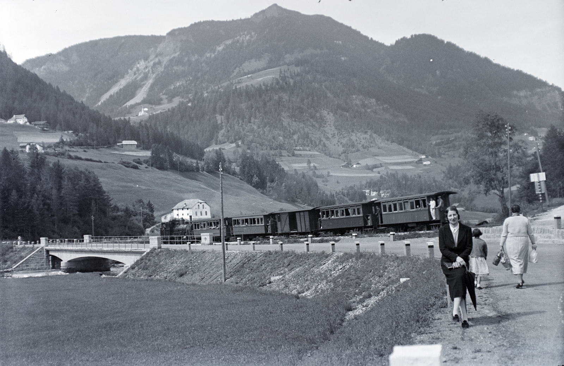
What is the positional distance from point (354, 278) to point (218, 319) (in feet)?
19.9

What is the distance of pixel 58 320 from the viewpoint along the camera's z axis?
64.7 ft

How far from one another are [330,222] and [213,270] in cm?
1304

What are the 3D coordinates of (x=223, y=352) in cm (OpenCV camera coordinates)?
(-125, 362, 1023)

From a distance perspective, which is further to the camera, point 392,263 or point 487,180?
point 487,180

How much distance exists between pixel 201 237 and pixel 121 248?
8728 millimetres

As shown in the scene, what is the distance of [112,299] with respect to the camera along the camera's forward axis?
26.2 m

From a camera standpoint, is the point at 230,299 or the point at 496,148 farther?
the point at 496,148

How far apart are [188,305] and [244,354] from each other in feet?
38.4

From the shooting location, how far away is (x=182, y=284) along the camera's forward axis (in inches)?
1273

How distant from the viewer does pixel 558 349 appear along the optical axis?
6.37 m

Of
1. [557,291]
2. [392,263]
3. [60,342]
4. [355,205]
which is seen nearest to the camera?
[557,291]

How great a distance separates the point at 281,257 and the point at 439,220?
43.0ft

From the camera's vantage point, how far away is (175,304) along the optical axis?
22047 millimetres

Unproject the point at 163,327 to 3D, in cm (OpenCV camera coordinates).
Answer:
(-378, 462, 1532)

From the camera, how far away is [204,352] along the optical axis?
34.5 ft

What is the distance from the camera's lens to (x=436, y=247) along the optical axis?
22719 mm

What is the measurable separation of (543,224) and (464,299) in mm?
20226

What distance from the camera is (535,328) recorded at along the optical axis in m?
7.23

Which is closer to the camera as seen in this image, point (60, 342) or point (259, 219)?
point (60, 342)

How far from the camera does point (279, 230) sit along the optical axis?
47031 millimetres

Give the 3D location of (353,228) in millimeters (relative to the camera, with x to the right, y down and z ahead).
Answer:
(6038, 3846, 40625)

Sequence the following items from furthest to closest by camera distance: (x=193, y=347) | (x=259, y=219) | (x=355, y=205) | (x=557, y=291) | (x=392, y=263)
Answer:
1. (x=259, y=219)
2. (x=355, y=205)
3. (x=392, y=263)
4. (x=193, y=347)
5. (x=557, y=291)
